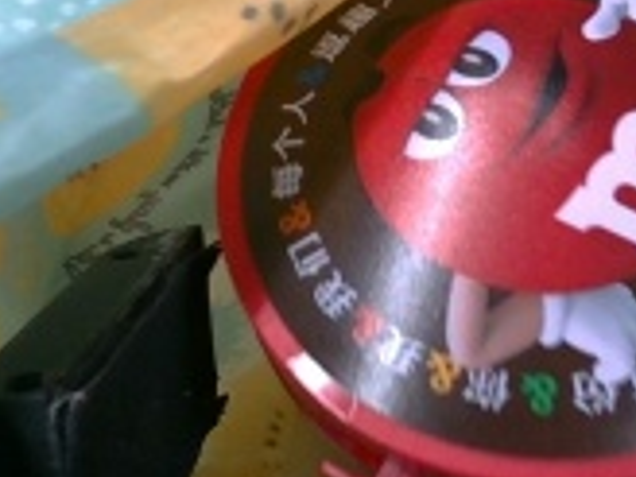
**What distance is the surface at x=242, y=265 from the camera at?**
The depth is 7.4 cm.

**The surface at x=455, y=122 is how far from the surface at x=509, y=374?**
It's about 2.4 cm.

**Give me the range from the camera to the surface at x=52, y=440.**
The depth is 6.6 cm.

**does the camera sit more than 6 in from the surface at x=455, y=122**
Nope.

